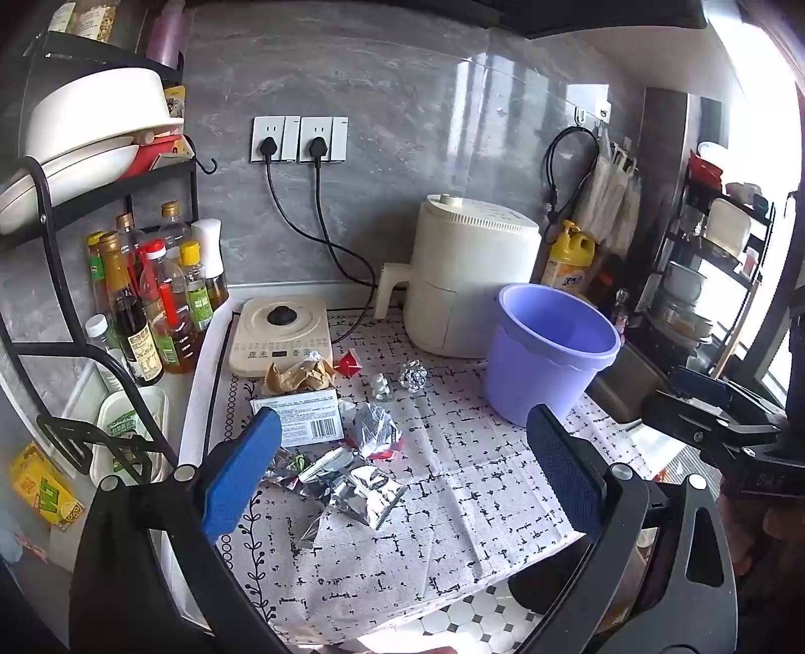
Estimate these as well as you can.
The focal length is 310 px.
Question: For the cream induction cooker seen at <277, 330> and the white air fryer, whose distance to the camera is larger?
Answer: The cream induction cooker.

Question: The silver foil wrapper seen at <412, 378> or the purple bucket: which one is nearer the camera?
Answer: The purple bucket.

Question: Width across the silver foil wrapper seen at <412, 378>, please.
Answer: 0.05 meters.

